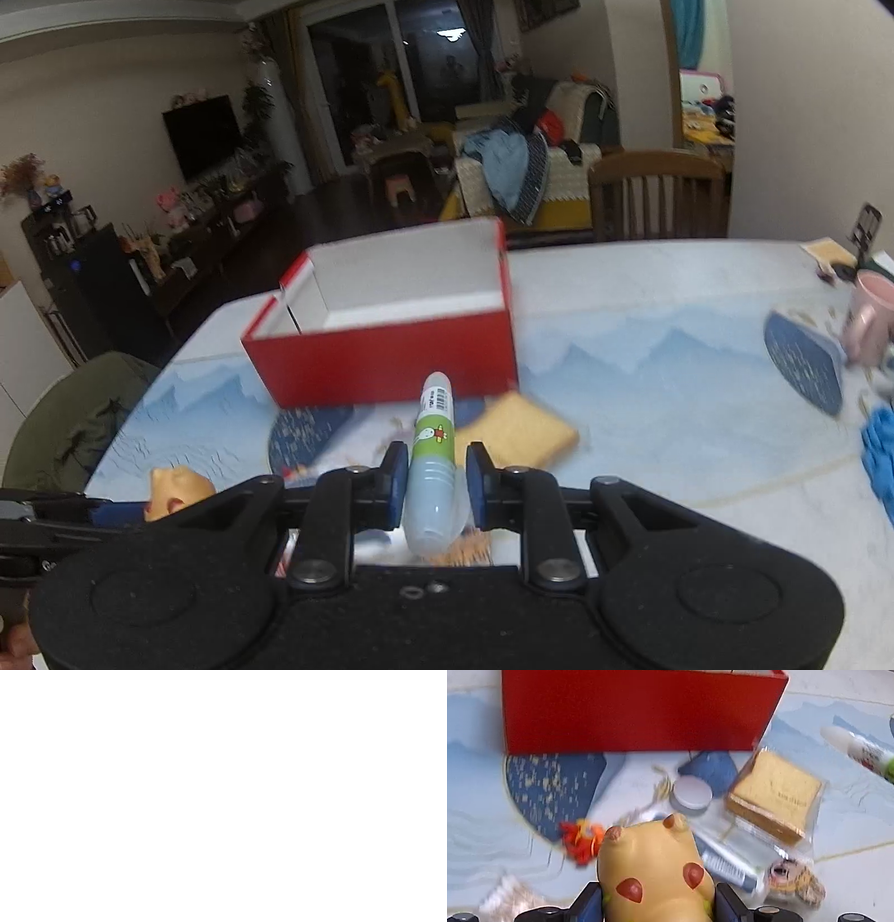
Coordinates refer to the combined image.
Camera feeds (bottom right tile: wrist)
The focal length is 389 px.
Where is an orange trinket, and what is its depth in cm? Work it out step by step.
Pixel: (582, 841)
Edge pixels: (581, 820), (586, 864)
Size in pixels = sqrt((586 - 581)^2 + (864 - 820)^2) = 44 px
Actual size ≈ 3.7 cm
Distance = focal length * actual size / size in pixels = 389 * 3.7 / 44 = 32.7 cm
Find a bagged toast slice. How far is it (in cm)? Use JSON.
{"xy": [773, 795], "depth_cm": 37.2}
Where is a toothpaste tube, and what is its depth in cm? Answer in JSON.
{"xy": [727, 863], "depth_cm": 26.7}
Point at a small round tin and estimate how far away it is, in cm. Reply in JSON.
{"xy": [691, 795], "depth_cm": 36.4}
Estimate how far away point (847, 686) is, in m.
0.653
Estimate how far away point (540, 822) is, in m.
0.325
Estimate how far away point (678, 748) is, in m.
0.415
